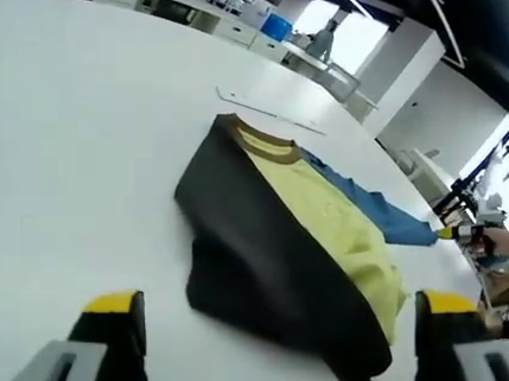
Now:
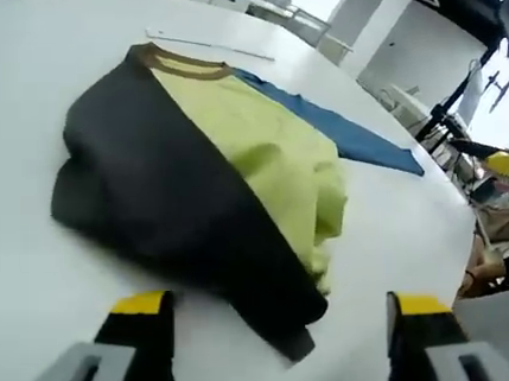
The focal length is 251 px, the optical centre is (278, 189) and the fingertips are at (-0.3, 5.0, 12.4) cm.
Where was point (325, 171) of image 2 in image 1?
[382, 261]
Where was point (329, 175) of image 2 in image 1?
[385, 264]
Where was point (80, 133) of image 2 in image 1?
[201, 217]
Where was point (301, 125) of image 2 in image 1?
[358, 214]
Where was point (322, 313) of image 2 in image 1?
[386, 366]
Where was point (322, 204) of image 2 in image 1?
[386, 290]
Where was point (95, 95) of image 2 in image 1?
[199, 171]
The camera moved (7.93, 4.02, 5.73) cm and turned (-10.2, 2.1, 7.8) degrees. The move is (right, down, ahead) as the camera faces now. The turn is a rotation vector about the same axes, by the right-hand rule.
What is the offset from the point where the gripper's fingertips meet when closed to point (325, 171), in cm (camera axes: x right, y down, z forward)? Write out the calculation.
In image 1: (382, 261)
Lens distortion: too large to triangulate
Depth ≈ 17.0 cm
Right of the camera = (x - centre x) * depth / focal length = (325 - 278) * 17.0 / 251 = 3.2 cm
Down from the camera = (y - centre y) * depth / focal length = (171 - 189) * 17.0 / 251 = -1.2 cm
From the fingertips = (right, down, depth) - fingertips = (3.2, -1.2, 17.0) - (-0.3, 5.0, 12.4) = (3.5, -6.2, 4.6) cm
Is that point where the fingertips would close? no
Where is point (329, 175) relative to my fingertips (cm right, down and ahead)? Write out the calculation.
In image 1: (385, 264)
Lens distortion: too large to triangulate
Depth ≈ 16.9 cm
Right of the camera = (x - centre x) * depth / focal length = (329 - 278) * 16.9 / 251 = 3.4 cm
Down from the camera = (y - centre y) * depth / focal length = (175 - 189) * 16.9 / 251 = -0.9 cm
From the fingertips = (right, down, depth) - fingertips = (3.4, -0.9, 16.9) - (-0.3, 5.0, 12.4) = (3.7, -5.9, 4.5) cm
Is that point where the fingertips would close? no
